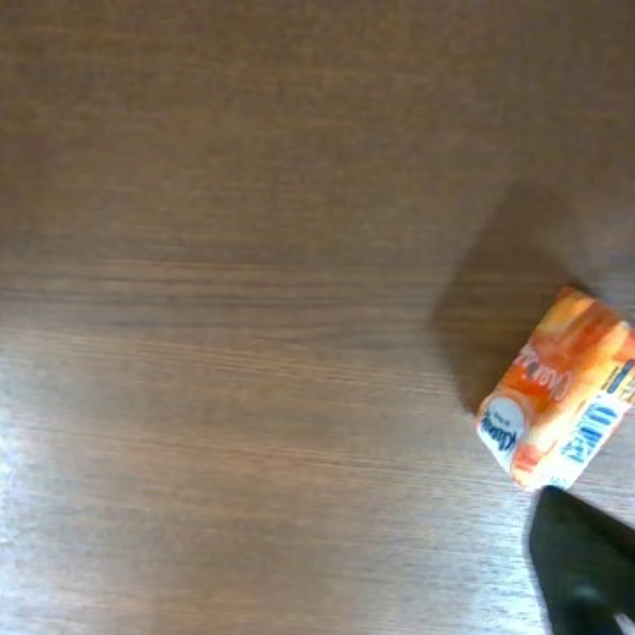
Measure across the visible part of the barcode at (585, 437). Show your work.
Actual span ≈ 2.3 cm
Opposite edges: (571, 459), (606, 408)
Span in pixels = √((606 − 571)² + (459 − 408)²) = 62 px
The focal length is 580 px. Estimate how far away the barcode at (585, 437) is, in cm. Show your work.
Depth = focal length × actual span / span in pixels = 580 × 2.3 / 62 = 21.5 cm
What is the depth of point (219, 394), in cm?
27.9
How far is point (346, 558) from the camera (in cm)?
30.3
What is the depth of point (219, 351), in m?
0.27
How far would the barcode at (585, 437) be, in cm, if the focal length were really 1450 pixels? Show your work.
Depth = focal length × actual span / span in pixels = 1450 × 2.3 / 62 = 53.8 cm
